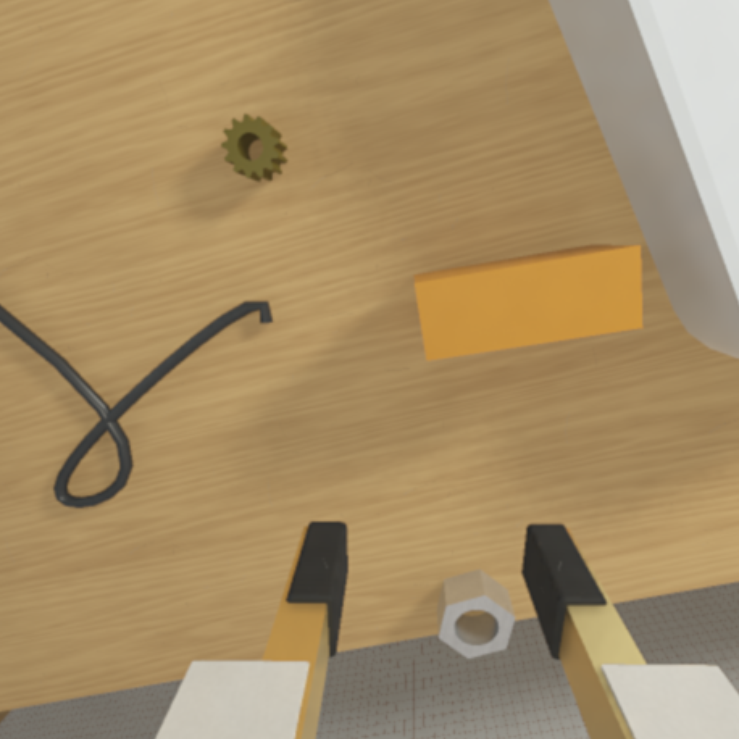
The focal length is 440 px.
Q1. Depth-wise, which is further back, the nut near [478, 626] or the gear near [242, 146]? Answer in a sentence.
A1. Of the two, the nut near [478, 626] and the gear near [242, 146], the farther is the nut.

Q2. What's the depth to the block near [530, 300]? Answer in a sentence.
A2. From the lens, the block near [530, 300] is about 16.8 centimeters away.

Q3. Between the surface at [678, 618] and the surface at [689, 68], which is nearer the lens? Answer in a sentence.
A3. For the surface at [689, 68] versus the surface at [678, 618], closer to the camera is the surface at [689, 68].

